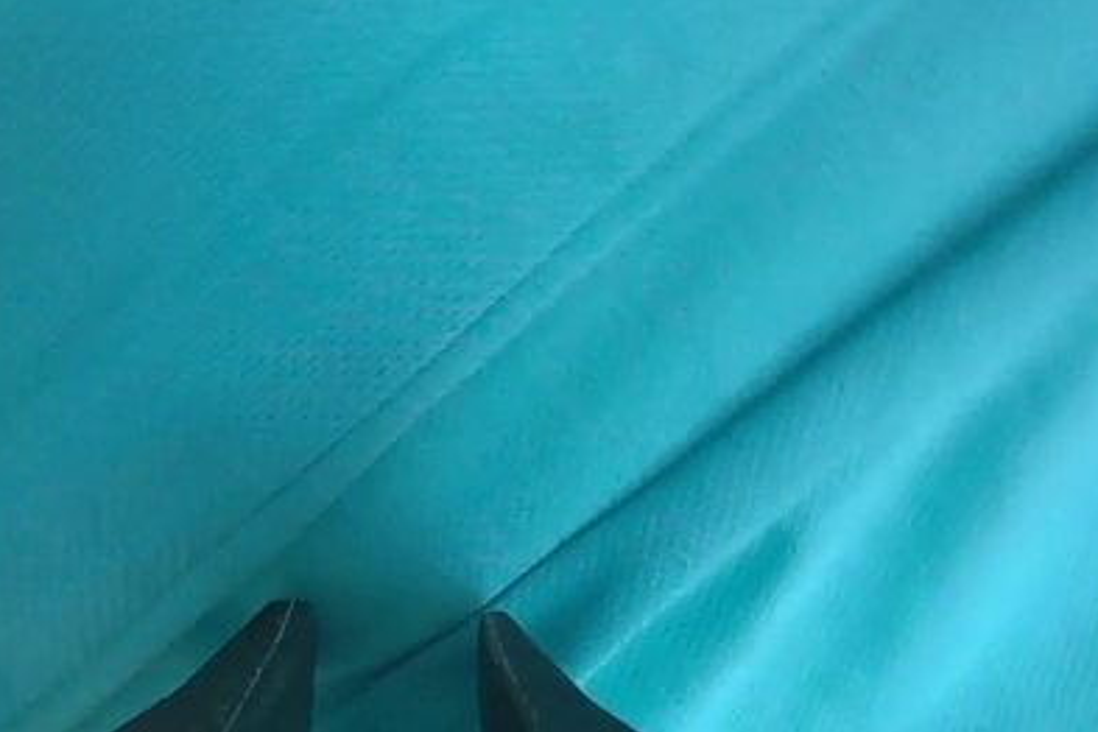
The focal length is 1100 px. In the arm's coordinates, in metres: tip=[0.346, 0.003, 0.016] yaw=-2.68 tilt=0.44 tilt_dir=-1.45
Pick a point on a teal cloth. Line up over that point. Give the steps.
Teal cloth: at (727, 247)
Spot straight below the gripper: (387, 628)
Offset right in the image ~ 0.042 m
Offset up in the image ~ 0.051 m
Image right, in the arm's axes = (cos(yaw), sin(yaw)) = (cos(-2.68), sin(-2.68)) = (-0.895, -0.445)
Image up, in the arm's axes = (-sin(yaw), cos(yaw)) = (0.445, -0.895)
Move = offset right * image right + offset up * image up = 0.042 * (-0.895, -0.445) + 0.051 * (0.445, -0.895) = (-0.015, -0.064) m
New position = tip + move = (0.346, 0.003) + (-0.015, -0.064) = (0.331, -0.061) m
Distance to move = sqrt((-0.015)**2 + (-0.064)**2) = 0.066 m
Lined up already (within 0.02 m)? 0.066 >= 0.02, so no
